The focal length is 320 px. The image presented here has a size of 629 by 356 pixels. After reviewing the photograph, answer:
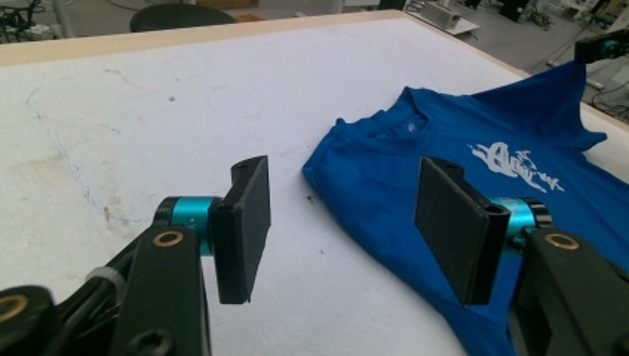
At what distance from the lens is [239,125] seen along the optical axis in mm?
276

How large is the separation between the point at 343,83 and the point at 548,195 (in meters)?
0.235

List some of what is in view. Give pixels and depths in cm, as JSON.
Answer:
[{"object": "shirt", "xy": [453, 140], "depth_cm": 33.1}]

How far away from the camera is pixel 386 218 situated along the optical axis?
0.223 meters

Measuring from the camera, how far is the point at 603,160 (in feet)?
1.253

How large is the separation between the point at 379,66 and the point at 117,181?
0.344 meters

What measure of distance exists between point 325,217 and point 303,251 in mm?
33

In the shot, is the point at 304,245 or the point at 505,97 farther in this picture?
the point at 505,97

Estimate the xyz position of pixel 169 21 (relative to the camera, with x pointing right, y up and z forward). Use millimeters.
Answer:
(-410, 444, 905)

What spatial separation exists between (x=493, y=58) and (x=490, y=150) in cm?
32.2

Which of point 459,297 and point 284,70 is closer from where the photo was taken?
point 459,297

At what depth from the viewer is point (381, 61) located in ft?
1.450

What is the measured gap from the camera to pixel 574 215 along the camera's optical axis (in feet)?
0.947

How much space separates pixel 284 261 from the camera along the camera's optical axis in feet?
0.635

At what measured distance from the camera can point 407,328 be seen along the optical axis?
0.181 m

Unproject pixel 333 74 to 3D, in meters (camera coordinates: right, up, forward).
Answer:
(0.022, 0.122, 0.381)

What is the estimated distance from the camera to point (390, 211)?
232 mm

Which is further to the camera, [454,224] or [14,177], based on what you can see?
[14,177]
